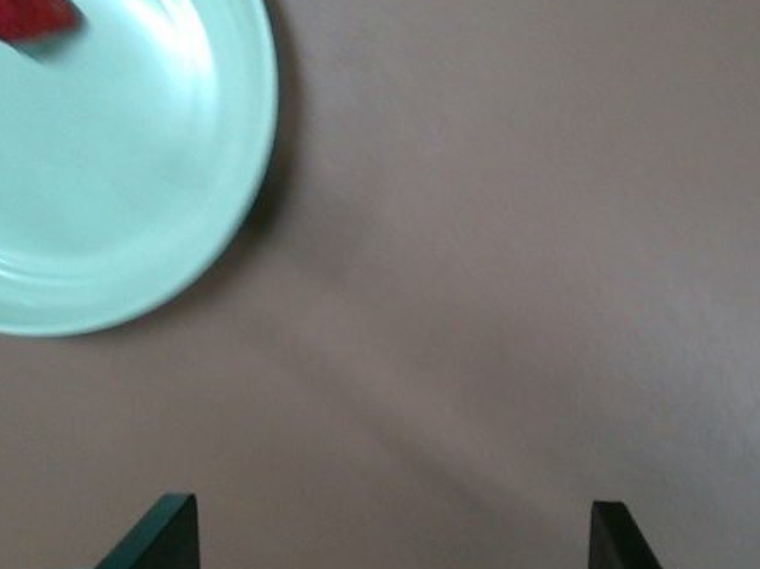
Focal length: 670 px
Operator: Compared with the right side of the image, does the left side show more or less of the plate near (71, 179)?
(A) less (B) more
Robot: (B) more
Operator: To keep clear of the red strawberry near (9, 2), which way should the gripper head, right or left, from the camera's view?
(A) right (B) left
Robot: (A) right
